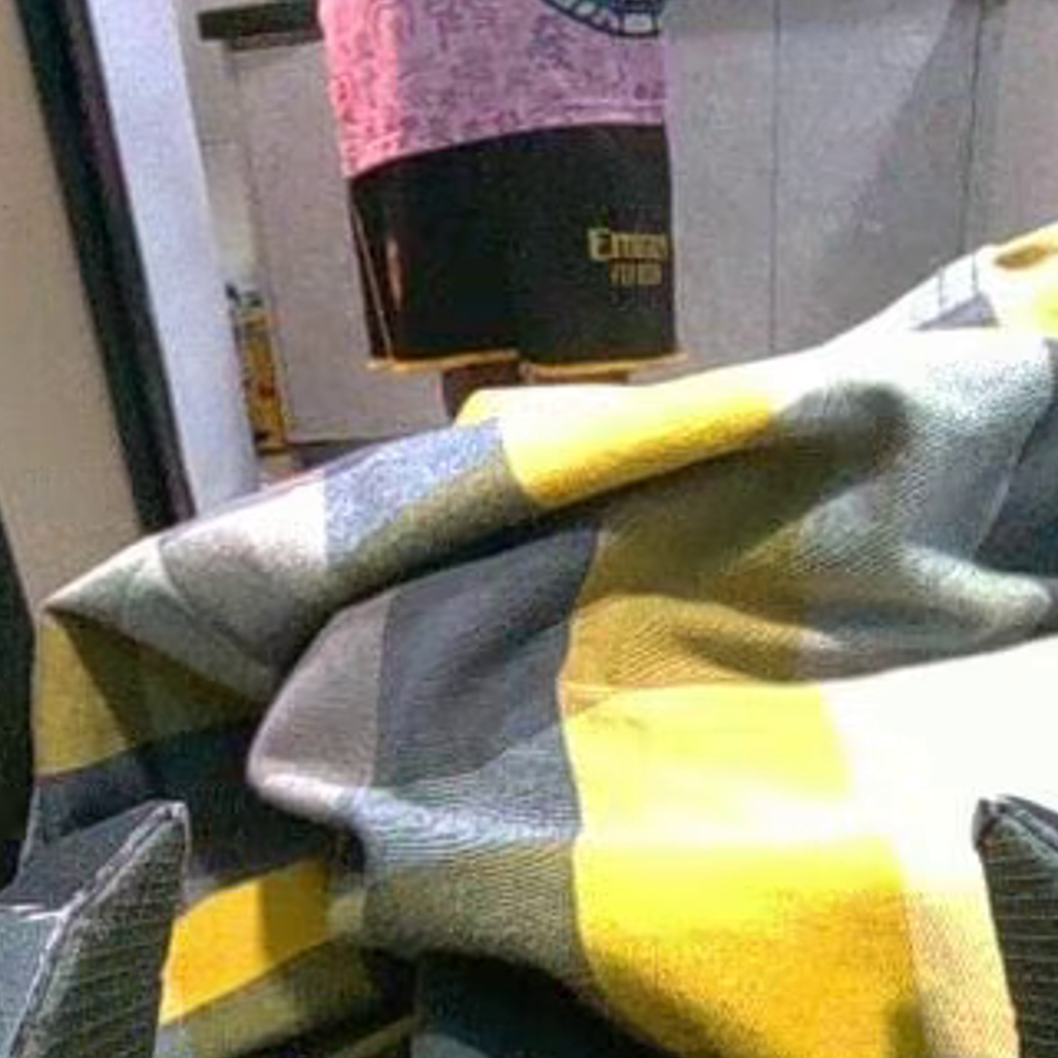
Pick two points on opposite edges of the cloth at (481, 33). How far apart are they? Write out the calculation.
Real size ≈ 28.3 cm
Edges: (322, 33), (656, 33)
Size in pixels = 656 − 322 = 334 px
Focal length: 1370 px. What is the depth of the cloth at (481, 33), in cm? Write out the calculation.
Distance from the camera = focal length × real size / size in pixels = 1370 × 28.3 / 334 = 116.1 cm
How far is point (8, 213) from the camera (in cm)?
91.3
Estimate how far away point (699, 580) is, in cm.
18.4
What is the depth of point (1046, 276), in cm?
18.1
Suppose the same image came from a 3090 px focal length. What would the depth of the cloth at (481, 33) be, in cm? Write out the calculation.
Distance from the camera = focal length × real size / size in pixels = 3090 × 28.3 / 334 = 261.8 cm
